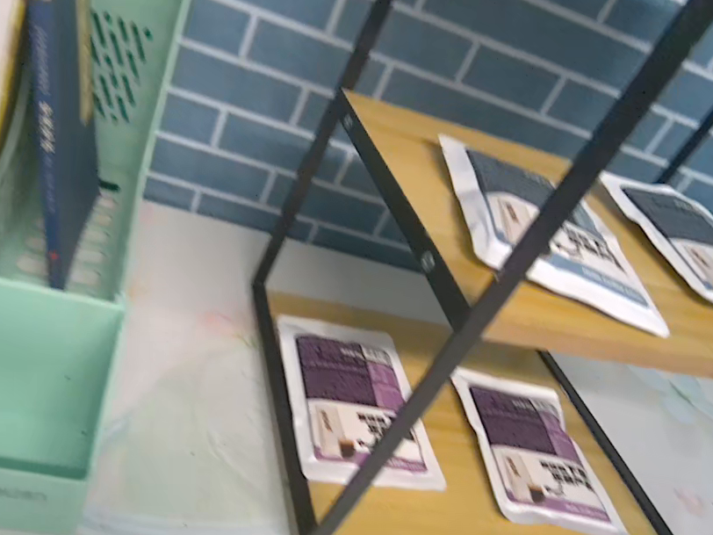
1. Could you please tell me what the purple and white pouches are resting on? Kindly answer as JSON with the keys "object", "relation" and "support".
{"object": "purple and white pouches", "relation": "on", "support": "lower wooden shelf"}
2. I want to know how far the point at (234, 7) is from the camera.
435 millimeters
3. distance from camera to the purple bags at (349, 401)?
408 millimeters
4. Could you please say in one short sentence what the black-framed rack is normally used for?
It is normally used for holding and displaying items on its shelves.
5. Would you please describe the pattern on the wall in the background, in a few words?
Blue bricks with pale lines
